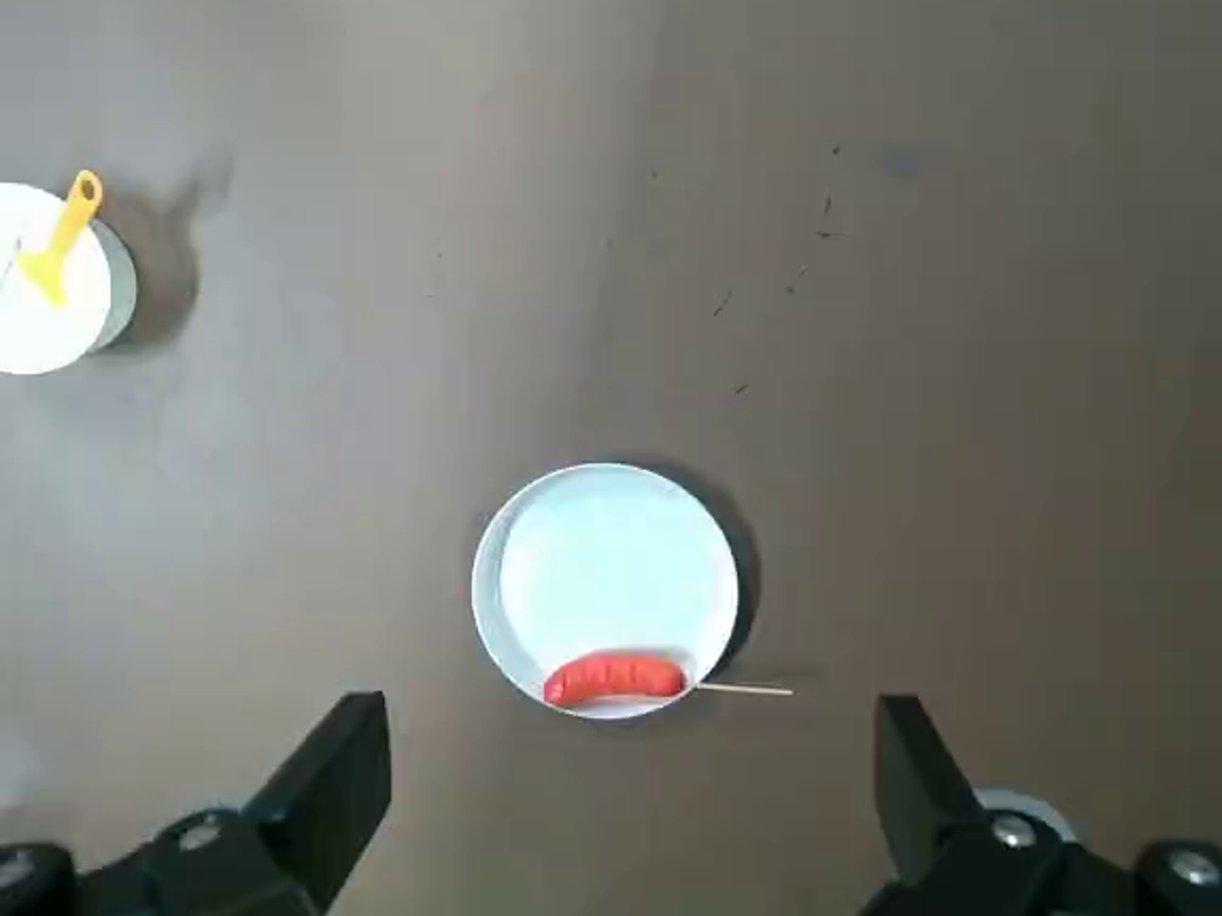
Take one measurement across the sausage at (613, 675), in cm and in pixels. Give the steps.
Physical size ≈ 9.6 cm
Edge pixels: (545, 683), (682, 669)
Apparent size = √((682 - 545)² + (683 - 669)²) = 138 px
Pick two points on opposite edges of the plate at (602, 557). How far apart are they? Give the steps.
Physical size ≈ 18.4 cm
Edge pixels: (471, 587), (737, 575)
Apparent size = √((737 - 471)² + (587 - 575)²) = 266 px
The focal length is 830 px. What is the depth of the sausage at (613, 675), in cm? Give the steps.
Distance from the camera = focal length · physical size / apparent size = 830 · 9.6 / 138 = 57.7 cm
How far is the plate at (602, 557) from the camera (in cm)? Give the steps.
Distance from the camera = focal length · physical size / apparent size = 830 · 18.4 / 266 = 57.4 cm
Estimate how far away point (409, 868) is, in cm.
61.3
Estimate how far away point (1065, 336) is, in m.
0.56
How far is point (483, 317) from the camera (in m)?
0.56
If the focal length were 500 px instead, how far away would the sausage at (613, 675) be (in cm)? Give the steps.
Distance from the camera = focal length · physical size / apparent size = 500 · 9.6 / 138 = 34.8 cm
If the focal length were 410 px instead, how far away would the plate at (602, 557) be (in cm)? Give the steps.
Distance from the camera = focal length · physical size / apparent size = 410 · 18.4 / 266 = 28.4 cm
